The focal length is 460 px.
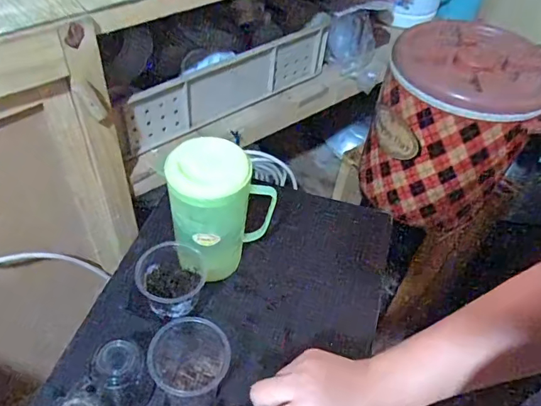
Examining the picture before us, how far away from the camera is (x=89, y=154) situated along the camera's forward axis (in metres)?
0.772

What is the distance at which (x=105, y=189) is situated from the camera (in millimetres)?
839

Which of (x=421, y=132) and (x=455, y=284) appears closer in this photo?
(x=421, y=132)

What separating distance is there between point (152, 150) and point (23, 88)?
30.3 cm

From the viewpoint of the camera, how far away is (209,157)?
1.950 ft

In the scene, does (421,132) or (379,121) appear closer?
(421,132)

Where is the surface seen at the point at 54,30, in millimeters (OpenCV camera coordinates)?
(-294, -235, 605)

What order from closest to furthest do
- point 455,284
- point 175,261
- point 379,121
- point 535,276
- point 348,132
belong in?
point 535,276
point 175,261
point 379,121
point 455,284
point 348,132

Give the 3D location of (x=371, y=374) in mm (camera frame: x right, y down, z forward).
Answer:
(87, 149, 408)

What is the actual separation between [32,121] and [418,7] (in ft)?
3.524

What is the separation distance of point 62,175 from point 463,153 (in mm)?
681

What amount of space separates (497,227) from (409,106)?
32.9 centimetres

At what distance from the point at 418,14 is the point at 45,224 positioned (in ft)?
3.709

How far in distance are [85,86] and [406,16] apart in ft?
3.241

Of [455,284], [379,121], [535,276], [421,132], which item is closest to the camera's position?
[535,276]

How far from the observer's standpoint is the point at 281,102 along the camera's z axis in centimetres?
109.7

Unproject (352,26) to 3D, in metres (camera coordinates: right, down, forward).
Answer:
(0.199, -0.433, 1.150)

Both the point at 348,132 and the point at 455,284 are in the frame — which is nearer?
the point at 455,284

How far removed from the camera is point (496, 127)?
29.59 inches

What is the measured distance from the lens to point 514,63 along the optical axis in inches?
32.32

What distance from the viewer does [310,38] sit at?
1.057 metres

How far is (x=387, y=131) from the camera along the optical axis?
88.3cm

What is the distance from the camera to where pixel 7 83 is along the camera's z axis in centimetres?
61.8
